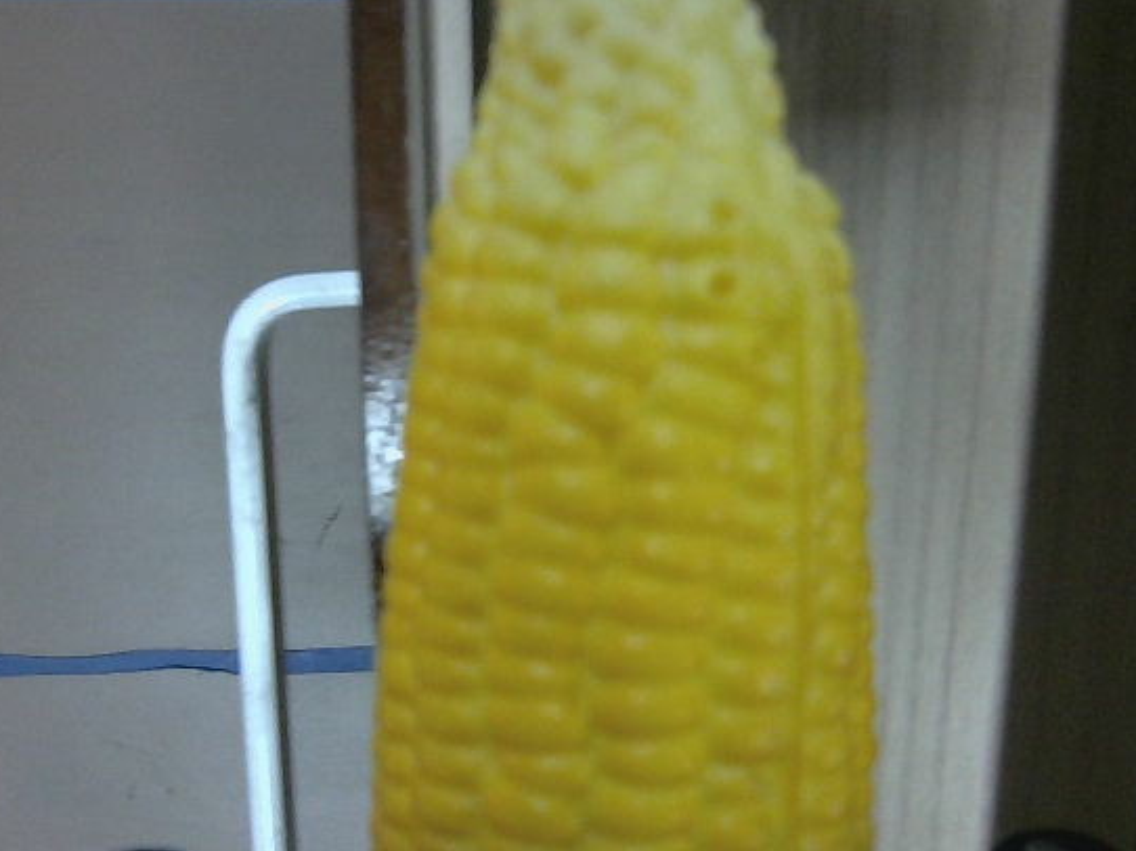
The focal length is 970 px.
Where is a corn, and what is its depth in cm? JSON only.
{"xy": [625, 747], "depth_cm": 9.1}
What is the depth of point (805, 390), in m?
0.093
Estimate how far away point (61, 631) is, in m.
0.368
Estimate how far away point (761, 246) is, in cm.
9.0
